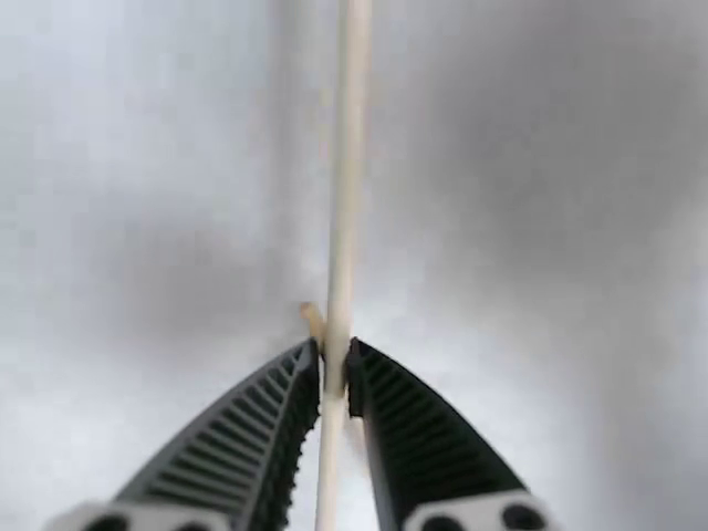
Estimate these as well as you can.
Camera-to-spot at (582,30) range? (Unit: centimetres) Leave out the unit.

9.9

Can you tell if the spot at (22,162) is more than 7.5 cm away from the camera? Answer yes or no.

Yes

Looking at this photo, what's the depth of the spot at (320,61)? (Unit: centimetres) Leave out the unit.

10.1

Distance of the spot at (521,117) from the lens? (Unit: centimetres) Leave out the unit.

10.9

